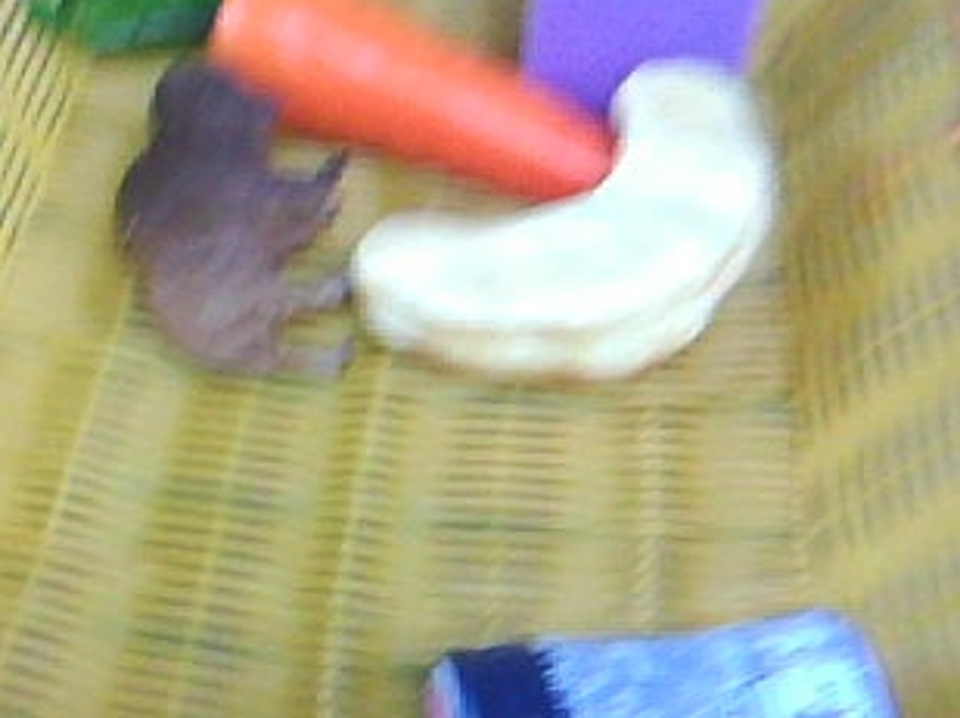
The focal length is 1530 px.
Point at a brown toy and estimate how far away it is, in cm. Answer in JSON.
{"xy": [209, 219], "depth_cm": 39.8}
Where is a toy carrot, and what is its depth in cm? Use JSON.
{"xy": [361, 76], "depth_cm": 42.7}
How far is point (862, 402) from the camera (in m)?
0.37
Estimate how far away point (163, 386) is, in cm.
39.0
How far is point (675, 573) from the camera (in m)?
0.35
